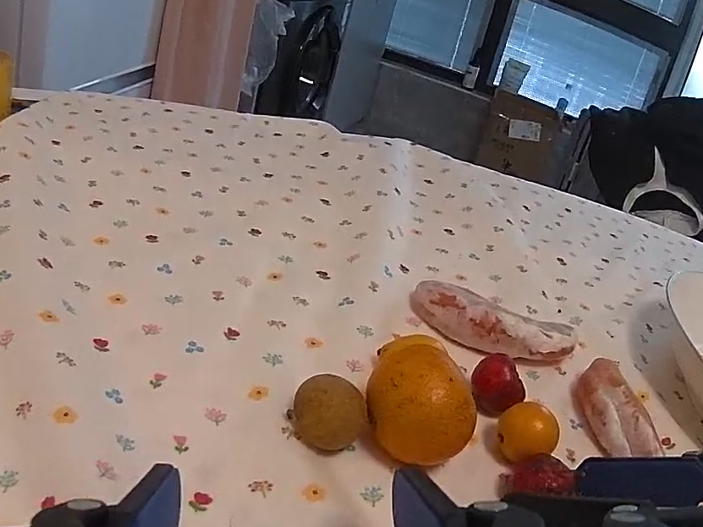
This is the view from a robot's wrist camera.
What's the depth of the brownish-green fruit in this frame? No need to be exact.

22 centimeters

Can I get the width of the brownish-green fruit? No need to be exact.

3 centimeters

